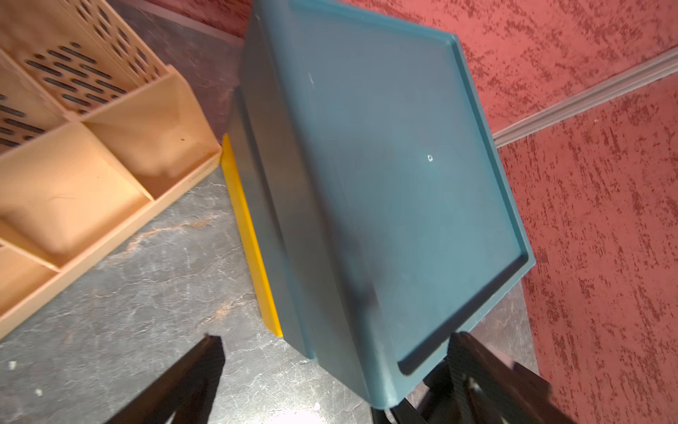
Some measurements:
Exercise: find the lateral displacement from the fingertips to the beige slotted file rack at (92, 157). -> 22.0 cm left.
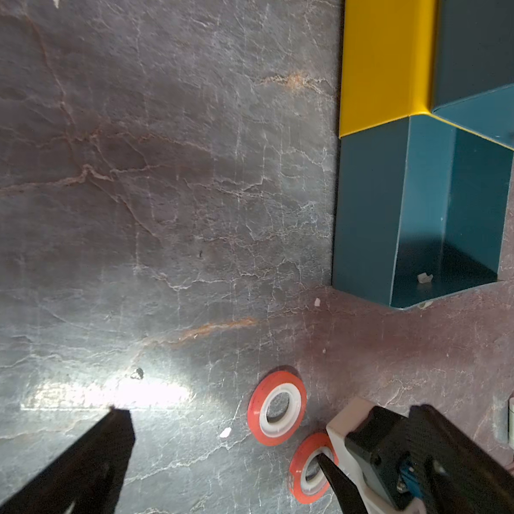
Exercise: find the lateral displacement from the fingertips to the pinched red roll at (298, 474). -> 2.4 cm right.
